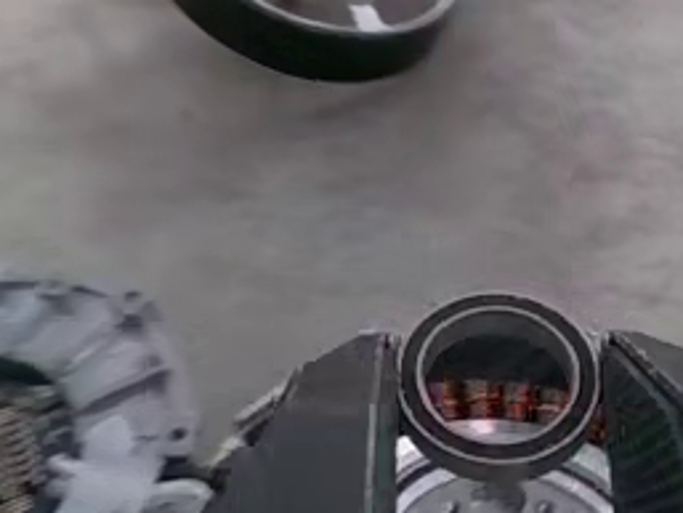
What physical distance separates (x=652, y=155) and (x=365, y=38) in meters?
0.071

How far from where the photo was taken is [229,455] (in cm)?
14.9

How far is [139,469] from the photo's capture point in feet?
0.481

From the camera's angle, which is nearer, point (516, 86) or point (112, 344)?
point (112, 344)

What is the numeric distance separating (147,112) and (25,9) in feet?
0.170

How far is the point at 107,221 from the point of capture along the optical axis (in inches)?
8.52

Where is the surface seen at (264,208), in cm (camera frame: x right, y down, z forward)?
(-1.6, -1.0, 22.2)

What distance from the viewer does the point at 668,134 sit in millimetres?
245

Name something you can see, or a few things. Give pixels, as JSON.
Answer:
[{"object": "small thin metal ring", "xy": [500, 376]}]

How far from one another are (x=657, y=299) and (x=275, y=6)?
0.103 meters

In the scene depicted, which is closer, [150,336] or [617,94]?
[150,336]

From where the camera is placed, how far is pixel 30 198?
22.0 cm

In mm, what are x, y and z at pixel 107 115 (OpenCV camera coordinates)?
(-53, -31, 240)

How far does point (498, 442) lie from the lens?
10.6 cm

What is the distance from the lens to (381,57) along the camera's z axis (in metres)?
0.244

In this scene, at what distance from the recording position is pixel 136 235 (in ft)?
0.703

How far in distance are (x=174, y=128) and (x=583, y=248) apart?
3.70 inches
